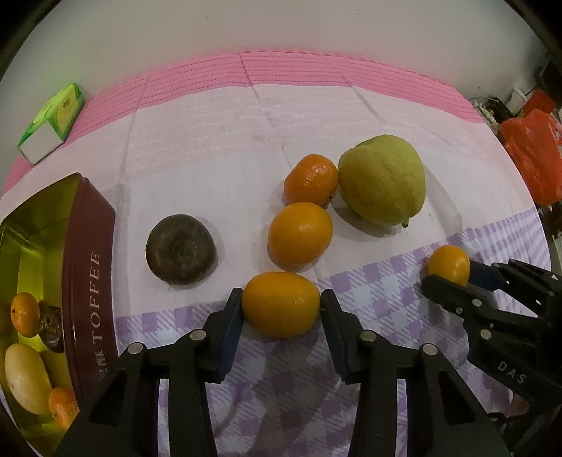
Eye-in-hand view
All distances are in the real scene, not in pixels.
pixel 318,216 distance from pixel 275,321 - 61 mm
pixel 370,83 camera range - 266 mm
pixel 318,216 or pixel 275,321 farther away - pixel 318,216
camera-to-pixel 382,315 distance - 129 mm
